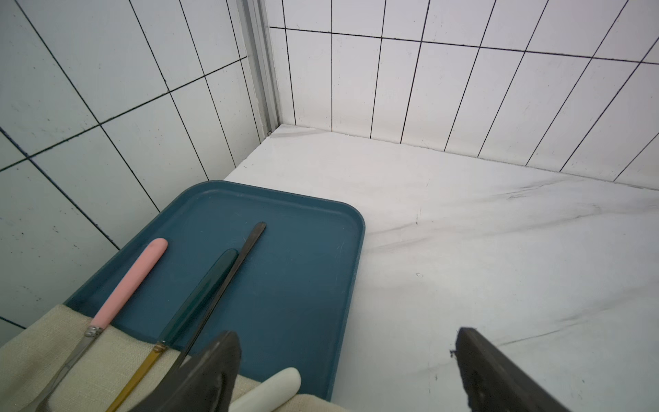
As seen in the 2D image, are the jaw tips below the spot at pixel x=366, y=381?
no

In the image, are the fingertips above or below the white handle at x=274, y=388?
above

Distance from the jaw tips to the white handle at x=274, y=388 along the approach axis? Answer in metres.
0.027

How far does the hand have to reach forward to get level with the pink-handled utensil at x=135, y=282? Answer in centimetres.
9.5

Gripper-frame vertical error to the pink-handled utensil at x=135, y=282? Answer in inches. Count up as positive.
-2.5

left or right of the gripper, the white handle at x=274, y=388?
left

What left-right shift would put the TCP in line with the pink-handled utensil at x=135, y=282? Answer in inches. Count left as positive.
7.2

